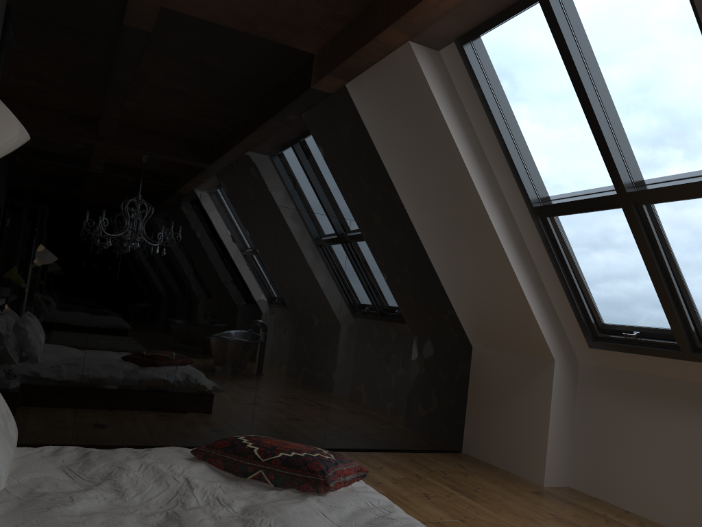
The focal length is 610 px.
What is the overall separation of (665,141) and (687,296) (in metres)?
1.06

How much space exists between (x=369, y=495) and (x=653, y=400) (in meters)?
2.69

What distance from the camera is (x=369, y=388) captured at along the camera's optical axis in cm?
541

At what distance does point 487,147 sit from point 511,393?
7.12 ft

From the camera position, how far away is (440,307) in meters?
5.75

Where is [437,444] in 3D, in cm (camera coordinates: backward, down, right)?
(-569, 170, 81)

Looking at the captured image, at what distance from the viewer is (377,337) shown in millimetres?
5451

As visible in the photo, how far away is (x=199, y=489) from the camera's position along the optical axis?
99.1 inches

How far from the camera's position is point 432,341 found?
5703 mm

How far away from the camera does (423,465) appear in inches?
200

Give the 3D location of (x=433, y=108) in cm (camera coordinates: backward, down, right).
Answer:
(-455, -116, 62)

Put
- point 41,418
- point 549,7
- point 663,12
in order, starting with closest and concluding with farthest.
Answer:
point 663,12 → point 549,7 → point 41,418

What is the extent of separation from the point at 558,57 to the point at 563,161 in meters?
0.72

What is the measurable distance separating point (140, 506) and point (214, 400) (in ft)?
8.30

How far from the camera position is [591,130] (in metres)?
3.73

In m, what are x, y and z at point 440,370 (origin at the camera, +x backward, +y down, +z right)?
(-5.73, 1.01, 0.84)

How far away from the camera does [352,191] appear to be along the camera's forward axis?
17.7 feet

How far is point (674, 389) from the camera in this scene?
13.9 feet

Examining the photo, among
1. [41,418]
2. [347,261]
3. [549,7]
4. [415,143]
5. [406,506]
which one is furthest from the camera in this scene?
[347,261]

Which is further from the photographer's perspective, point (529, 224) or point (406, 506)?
point (529, 224)

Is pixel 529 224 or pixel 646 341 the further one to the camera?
pixel 529 224

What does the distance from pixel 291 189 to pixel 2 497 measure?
134 inches

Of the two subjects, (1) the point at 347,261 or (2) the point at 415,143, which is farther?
(1) the point at 347,261
